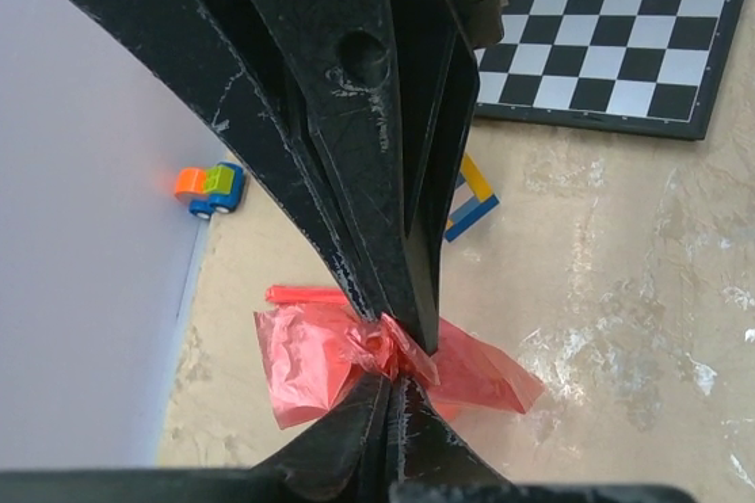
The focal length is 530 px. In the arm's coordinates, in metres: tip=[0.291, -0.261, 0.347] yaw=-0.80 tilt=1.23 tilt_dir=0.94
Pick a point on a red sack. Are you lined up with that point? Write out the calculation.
Red sack: pixel (316, 345)
Where the gripper would land if it went straight down: (394, 374)
Gap right in the image ≈ -0.016 m
Gap up in the image ≈ 0.008 m
Image right, in the arm's axes = (cos(yaw), sin(yaw)) = (cos(-0.80), sin(-0.80)) = (0.697, -0.717)
Image up, in the arm's axes = (-sin(yaw), cos(yaw)) = (0.717, 0.697)
Move = gap right * image right + gap up * image up = -0.016 * (0.697, -0.717) + 0.008 * (0.717, 0.697) = (-0.005, 0.017) m
Goal = tip + move = (0.291, -0.261) + (-0.005, 0.017) = (0.286, -0.244) m
Length of the move = sqrt((-0.005)^2 + 0.017^2) = 0.018 m
Lined up (within 0.02 m)? 0.018 < 0.02, so yes
